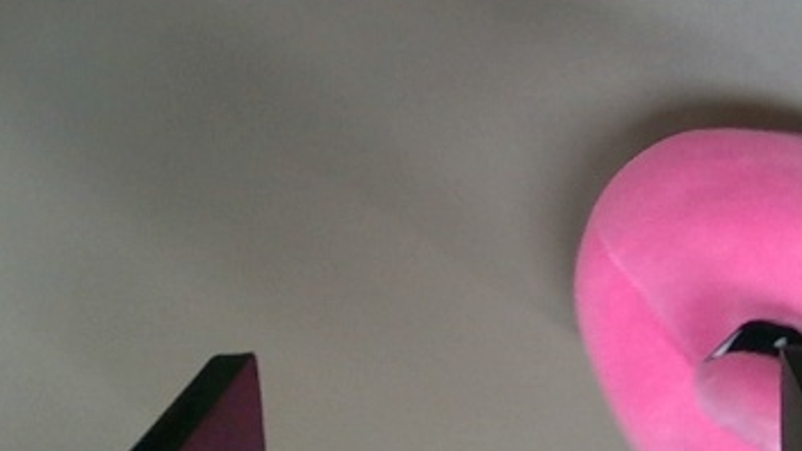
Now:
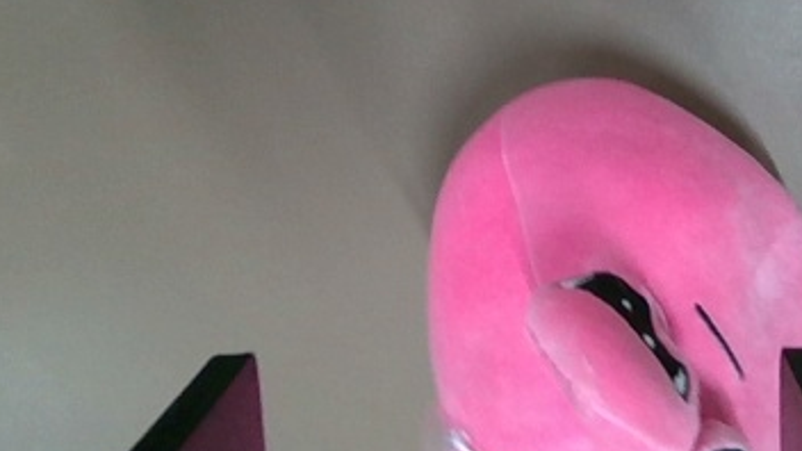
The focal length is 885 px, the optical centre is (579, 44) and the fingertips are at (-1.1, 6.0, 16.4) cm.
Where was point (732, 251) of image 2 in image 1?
out of view
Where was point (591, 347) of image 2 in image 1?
[762, 405]
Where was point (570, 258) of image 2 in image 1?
[713, 323]
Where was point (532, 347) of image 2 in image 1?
[715, 424]
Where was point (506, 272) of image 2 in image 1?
[665, 361]
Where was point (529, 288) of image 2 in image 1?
[691, 368]
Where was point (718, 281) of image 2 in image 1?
out of view
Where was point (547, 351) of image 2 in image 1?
[729, 424]
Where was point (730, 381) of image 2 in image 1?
out of view
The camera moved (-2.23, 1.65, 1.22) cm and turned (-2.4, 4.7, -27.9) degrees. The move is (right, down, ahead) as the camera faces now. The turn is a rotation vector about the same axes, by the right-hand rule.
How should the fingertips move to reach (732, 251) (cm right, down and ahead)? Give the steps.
Same point in image 1: out of view, so can't triangulate
Estimated depth ≈ 31.9 cm
Right of the camera = (x − centre x) × depth / focal length = (732 − 579) × 31.9 / 885 = 5.5 cm
Down from the camera = (y − centre y) × depth / focal length = (251 − 44) × 31.9 / 885 = 7.5 cm
From the fingertips = (right, down, depth) − fingertips = (5.5, 7.5, 31.9) − (-1.1, 6.0, 16.4) = (6.6, 1.5, 15.5) cm
Would the fingertips close on that exact spot? no
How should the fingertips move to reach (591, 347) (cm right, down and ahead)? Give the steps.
Same point in image 1: (762, 405)
Lens distortion: small
Without the rotation = (762, 405) rotated by (2.4, -4.7, 27.9) degrees = (512, 387)
Parallax in x = 512 − 591 = -79 px
Pixels from centre = 512 − 579 = -67 px
Depth = (focal length × move right − pixels from centre × move ahead) / parallax = (885 × (-2.23) − (-67) × 1.22) / (-79) = (-1973.55 − (-81.74)) / (-79) = -1891.81 / (-79) = 23.9 cm
Right of the camera = (x − centre x) × depth / focal length = (591 − 579) × 23.9 / 885 = 0.3 cm
Down from the camera = (y − centre y) × depth / focal length = (347 − 44) × 23.9 / 885 = 8.2 cm
From the fingertips = (right, down, depth) − fingertips = (0.3, 8.2, 23.9) − (-1.1, 6.0, 16.4) = (1.4, 2.2, 7.5) cm
Would the fingertips close on that exact spot? no
